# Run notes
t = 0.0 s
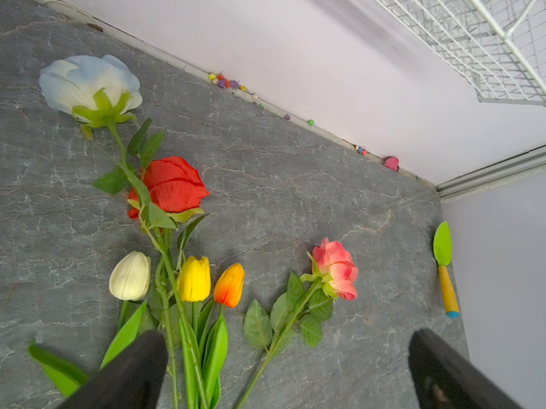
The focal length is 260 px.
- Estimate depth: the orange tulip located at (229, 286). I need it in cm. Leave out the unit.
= 30.9
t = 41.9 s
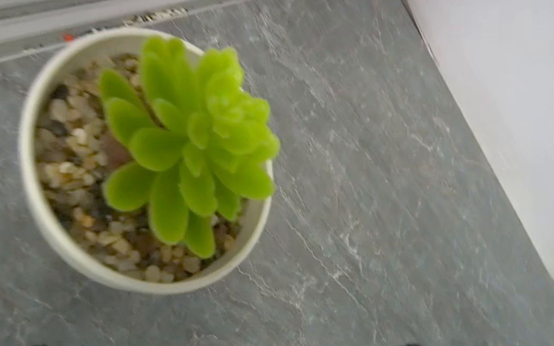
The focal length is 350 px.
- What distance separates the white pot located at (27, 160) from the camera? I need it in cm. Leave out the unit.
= 8.9
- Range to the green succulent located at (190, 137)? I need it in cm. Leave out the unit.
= 9.4
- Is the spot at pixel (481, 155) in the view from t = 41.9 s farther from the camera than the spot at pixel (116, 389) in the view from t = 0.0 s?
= Yep
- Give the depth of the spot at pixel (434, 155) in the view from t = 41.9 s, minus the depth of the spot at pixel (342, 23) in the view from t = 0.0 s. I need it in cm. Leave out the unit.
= 9.4
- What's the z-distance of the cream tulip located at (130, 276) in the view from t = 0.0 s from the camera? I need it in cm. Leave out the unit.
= 26.1
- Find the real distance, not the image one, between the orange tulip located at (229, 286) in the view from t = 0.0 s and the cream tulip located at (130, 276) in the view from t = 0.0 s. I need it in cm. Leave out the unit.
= 10.2
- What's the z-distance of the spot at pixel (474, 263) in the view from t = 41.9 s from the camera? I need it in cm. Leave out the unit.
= 42.7
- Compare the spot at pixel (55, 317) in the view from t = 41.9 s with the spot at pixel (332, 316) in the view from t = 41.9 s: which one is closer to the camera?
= spot at pixel (55, 317) in the view from t = 41.9 s
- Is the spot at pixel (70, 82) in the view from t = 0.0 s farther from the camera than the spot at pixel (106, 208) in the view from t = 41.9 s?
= Yep
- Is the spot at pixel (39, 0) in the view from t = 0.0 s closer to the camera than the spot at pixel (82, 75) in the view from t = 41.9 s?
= Nope
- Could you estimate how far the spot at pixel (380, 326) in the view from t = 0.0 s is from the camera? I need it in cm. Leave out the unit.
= 45.3
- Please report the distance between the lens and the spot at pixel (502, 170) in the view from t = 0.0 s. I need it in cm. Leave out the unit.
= 60.3
